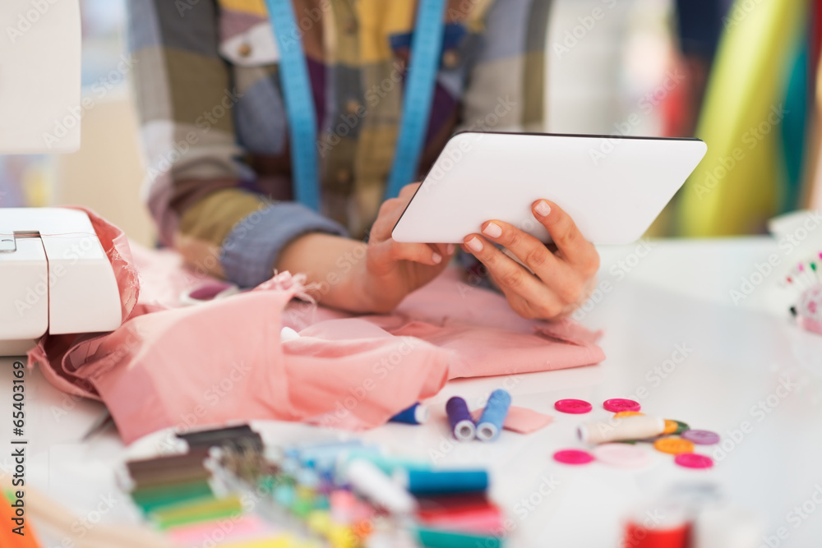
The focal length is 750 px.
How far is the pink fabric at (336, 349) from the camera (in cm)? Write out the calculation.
Opposite edges: (115, 281), (604, 357)
Actual size ≈ 30.3 cm
Apparent size = √((604 − 115)² + (357 − 281)²) = 495 px
Depth = focal length × actual size / apparent size = 750 × 30.3 / 495 = 45.9 cm
